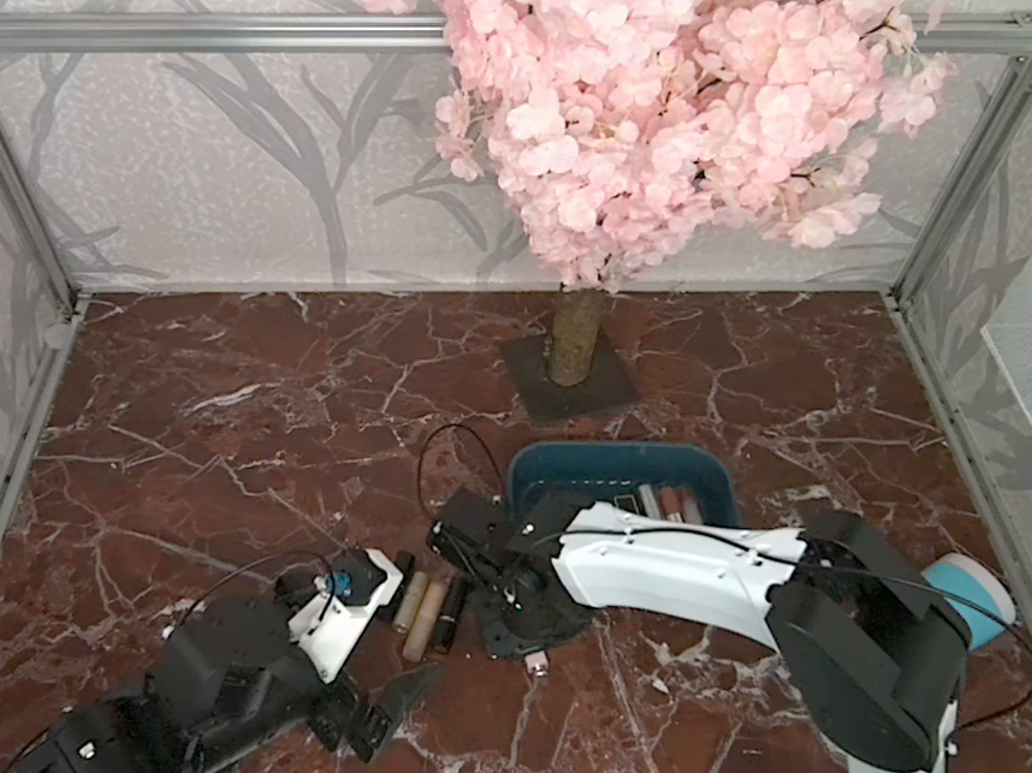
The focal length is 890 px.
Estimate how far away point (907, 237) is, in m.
1.207
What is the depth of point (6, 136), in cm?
105.5
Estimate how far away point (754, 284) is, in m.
1.269
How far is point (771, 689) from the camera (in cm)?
88.0
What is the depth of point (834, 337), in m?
1.185
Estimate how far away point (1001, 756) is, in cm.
84.2
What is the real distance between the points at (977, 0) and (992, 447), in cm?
52.5
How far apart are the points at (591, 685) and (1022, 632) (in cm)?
46.1
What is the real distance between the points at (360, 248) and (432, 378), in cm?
22.1
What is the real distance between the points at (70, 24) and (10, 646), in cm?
66.7
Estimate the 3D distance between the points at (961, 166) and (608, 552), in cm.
81.3
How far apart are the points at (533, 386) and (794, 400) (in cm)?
32.7
